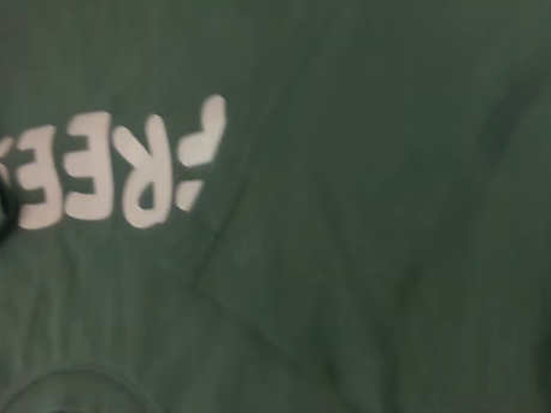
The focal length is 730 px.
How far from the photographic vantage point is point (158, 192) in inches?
13.58

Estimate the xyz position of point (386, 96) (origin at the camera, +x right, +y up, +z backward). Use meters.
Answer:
(0.042, 0.041, -0.275)

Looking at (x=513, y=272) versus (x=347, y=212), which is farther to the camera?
(x=347, y=212)

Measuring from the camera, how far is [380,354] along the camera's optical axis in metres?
0.254

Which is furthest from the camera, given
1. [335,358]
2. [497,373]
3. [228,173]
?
[228,173]

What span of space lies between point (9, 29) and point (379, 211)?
29.4cm

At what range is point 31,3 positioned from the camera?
17.51 inches

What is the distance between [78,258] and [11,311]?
0.058m

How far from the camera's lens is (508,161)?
24.0 cm

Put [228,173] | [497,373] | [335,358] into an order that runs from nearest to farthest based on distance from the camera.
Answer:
[497,373]
[335,358]
[228,173]

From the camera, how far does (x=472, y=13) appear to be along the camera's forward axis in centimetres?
26.0

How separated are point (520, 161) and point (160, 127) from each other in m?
0.178

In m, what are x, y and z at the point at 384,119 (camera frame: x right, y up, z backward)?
(0.041, 0.033, -0.274)

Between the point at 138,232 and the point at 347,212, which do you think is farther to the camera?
the point at 138,232

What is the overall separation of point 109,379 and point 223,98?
140mm

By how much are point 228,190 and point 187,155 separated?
33 millimetres

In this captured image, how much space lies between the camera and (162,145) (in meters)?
0.349

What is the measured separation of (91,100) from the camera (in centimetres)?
38.9

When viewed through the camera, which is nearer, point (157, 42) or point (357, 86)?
point (357, 86)

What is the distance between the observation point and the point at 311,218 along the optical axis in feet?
0.935

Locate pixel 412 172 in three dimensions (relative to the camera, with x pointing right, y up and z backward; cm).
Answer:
(4.9, 1.2, -26.1)

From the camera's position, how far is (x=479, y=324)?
0.233 meters

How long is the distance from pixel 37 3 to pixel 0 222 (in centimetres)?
13.1
